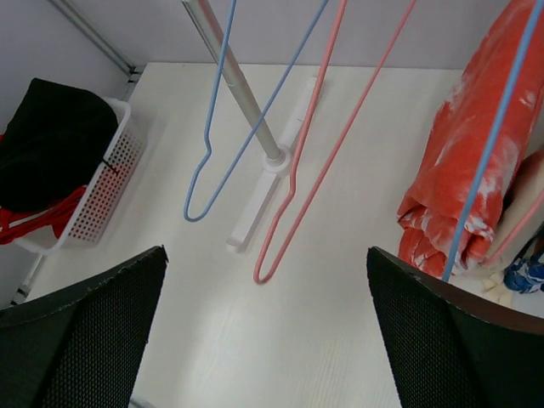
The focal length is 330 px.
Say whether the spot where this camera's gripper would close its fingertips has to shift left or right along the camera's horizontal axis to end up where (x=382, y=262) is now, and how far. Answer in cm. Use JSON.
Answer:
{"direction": "right", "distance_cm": 4.8}

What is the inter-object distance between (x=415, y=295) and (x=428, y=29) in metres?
0.561

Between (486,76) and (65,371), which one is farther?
(486,76)

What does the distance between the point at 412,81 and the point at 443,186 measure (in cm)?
42.5

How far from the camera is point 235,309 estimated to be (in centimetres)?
56.2

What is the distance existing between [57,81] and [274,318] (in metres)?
0.767

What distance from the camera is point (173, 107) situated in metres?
0.798

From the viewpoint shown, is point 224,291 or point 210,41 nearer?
point 210,41

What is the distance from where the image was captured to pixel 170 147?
75.3 cm

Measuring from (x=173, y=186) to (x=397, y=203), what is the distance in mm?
447

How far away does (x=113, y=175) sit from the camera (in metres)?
0.696

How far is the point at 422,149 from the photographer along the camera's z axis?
21.58 inches

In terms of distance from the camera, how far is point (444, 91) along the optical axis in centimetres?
57.1

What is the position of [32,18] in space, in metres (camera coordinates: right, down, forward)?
(-0.532, -0.419, 0.733)

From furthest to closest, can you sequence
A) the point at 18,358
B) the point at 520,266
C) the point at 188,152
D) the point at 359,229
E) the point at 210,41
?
the point at 188,152, the point at 359,229, the point at 520,266, the point at 210,41, the point at 18,358

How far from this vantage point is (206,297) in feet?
1.931

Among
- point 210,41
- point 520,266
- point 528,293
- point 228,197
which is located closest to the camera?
point 210,41

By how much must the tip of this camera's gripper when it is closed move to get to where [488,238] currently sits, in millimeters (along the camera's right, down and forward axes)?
(148, 1, 71)

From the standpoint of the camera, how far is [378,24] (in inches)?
21.47

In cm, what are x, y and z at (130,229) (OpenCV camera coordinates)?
(-30.2, 4.7, 70.8)

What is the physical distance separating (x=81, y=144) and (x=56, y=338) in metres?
0.656

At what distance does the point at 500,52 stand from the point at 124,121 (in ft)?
2.086

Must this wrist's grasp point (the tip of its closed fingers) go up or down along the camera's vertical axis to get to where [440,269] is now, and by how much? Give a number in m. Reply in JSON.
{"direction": "down", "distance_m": 0.056}

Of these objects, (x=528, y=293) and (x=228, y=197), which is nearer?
(x=528, y=293)

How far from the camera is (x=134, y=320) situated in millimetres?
117

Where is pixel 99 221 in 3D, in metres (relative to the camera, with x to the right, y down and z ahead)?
(-0.366, 0.031, 0.704)

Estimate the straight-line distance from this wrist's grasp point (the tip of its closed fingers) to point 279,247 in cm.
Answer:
42.8
